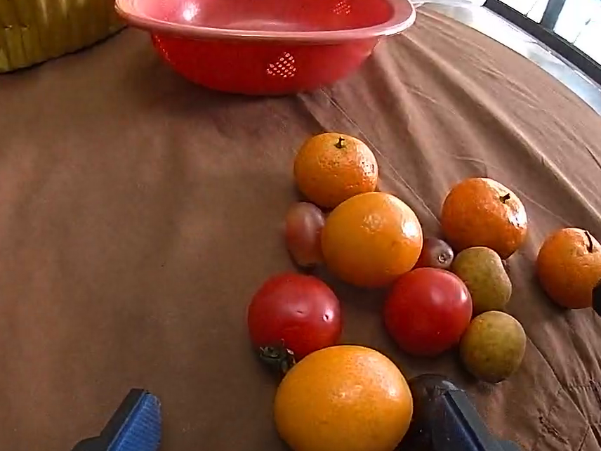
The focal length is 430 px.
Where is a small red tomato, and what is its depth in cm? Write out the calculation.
Position in the image: (427, 310)
Opposite edges: (396, 342), (459, 279)
Size in the image = sqrt((459 - 396)^2 + (342 - 279)^2) = 89 px
Physical size ≈ 3.2 cm
Depth = focal length * physical size / size in the image = 430 * 3.2 / 89 = 15.5 cm
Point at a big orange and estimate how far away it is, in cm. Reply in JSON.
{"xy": [482, 211], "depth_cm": 16.9}
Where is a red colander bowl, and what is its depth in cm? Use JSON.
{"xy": [338, 18], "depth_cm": 30.0}
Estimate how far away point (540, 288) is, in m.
0.186
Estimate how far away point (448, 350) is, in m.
0.160
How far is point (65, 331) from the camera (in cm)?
14.7
